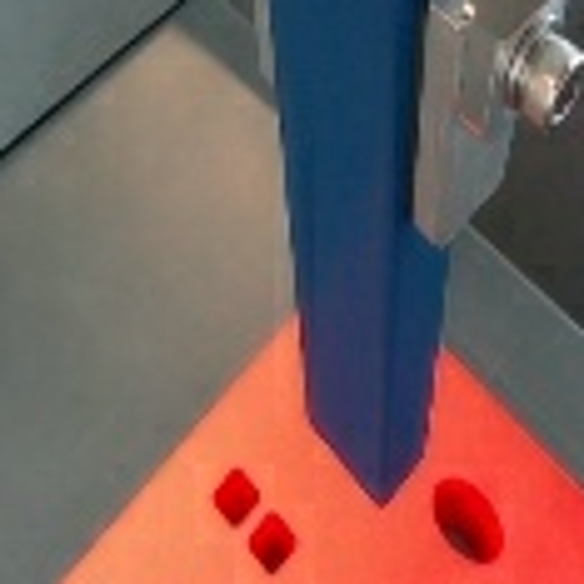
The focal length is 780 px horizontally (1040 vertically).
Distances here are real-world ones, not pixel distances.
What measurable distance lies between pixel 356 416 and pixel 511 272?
1.030ft

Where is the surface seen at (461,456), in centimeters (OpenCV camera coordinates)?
(8.5, 6.2, 38.6)

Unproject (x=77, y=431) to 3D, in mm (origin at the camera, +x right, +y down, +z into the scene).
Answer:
(-122, 60, 454)

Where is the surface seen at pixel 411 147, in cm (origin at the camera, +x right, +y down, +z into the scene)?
(2.1, -1.9, 13.5)

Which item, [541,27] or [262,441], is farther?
[262,441]

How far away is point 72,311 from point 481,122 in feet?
1.336

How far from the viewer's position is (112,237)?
508 mm

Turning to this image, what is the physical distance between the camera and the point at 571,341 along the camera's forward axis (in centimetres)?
46.7

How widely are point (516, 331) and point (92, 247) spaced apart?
0.270 m

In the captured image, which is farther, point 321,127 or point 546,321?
point 546,321

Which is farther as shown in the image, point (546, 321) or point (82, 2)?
point (82, 2)

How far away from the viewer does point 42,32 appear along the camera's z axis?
54.6 centimetres

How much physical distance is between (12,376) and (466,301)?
275 millimetres

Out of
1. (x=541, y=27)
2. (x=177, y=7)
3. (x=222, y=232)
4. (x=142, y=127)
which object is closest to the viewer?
(x=541, y=27)

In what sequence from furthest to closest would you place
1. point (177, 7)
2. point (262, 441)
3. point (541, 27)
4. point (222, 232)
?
point (177, 7) > point (222, 232) > point (262, 441) > point (541, 27)

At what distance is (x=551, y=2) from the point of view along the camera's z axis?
105 millimetres

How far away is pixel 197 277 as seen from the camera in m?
0.494

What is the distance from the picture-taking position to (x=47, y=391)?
0.465m

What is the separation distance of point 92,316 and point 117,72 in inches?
6.10

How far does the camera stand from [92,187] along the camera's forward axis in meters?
0.525

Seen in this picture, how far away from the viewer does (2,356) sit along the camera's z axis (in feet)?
1.559

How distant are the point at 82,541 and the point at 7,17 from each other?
275mm

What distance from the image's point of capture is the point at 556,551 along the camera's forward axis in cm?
36.4
